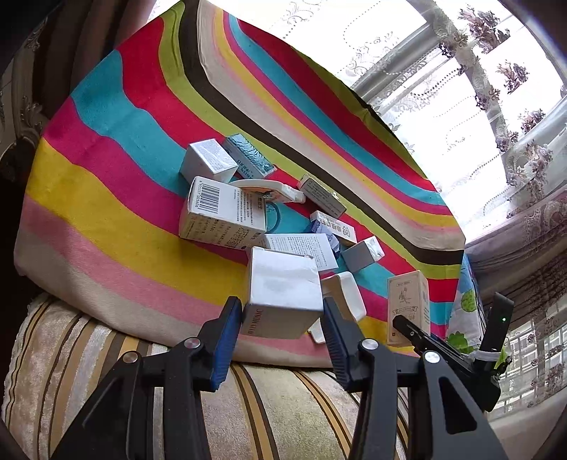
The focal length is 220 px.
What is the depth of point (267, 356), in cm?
17.2
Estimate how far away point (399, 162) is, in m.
0.604
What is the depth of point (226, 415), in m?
0.096
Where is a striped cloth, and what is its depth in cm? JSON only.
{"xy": [199, 74], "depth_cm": 24.3}
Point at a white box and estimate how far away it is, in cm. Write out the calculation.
Pixel: (284, 302)
Edges: (248, 290), (321, 299)
Size in pixels = √((321 - 248)² + (299 - 290)²) = 74 px
Physical size ≈ 3.7 cm
Depth = focal length × physical size / size in pixels = 220 × 3.7 / 74 = 11.0 cm
